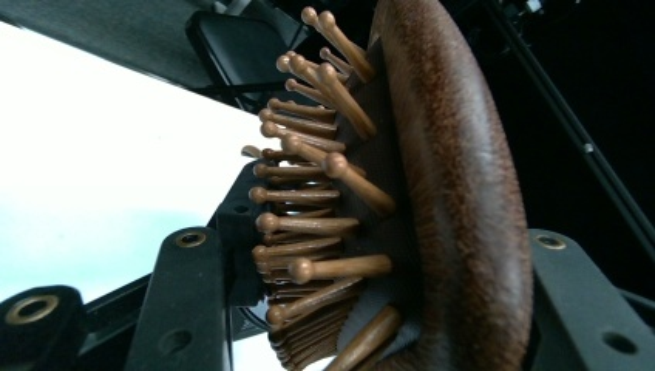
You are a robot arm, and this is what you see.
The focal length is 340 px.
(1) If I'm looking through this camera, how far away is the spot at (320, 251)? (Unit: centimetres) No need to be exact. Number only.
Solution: 8
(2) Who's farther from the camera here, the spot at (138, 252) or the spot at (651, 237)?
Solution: spot at (651, 237)
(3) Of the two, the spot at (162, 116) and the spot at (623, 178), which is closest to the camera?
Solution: spot at (162, 116)
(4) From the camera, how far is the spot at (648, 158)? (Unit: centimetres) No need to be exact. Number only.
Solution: 85
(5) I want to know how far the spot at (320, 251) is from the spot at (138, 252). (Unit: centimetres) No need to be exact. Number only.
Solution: 25
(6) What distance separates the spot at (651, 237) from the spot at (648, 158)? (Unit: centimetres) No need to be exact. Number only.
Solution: 20
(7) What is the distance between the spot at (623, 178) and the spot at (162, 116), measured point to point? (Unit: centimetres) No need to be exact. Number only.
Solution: 109
